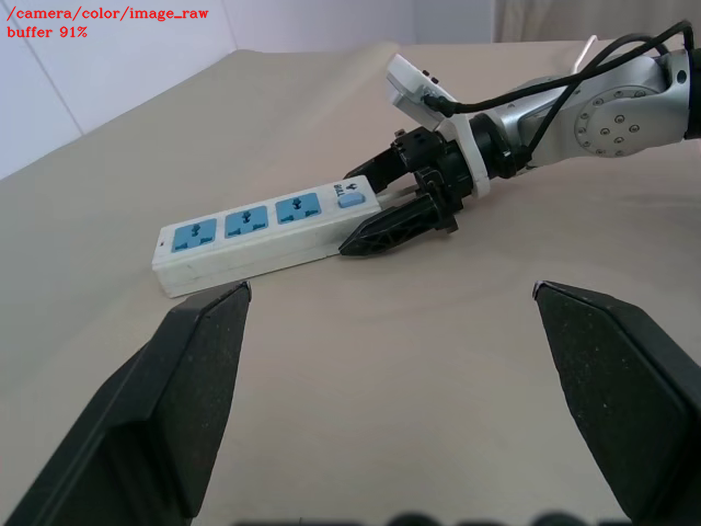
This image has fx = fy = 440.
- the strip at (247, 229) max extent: 17.7 centimeters
